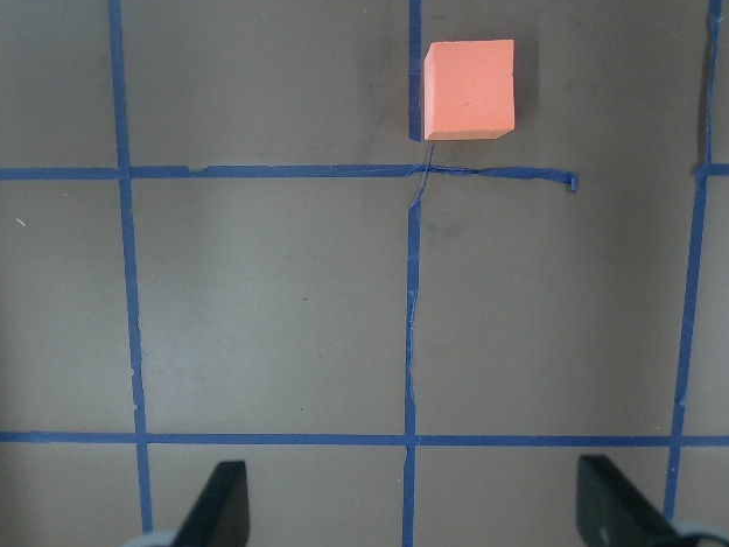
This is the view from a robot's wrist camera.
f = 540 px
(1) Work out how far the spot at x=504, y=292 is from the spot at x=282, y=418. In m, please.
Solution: 0.226 m or so.
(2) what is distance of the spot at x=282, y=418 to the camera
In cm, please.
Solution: About 48.7 cm.
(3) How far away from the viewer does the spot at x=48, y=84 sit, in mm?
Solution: Somewhere near 449 mm.
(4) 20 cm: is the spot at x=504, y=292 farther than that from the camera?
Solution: yes
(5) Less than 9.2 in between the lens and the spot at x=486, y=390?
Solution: no
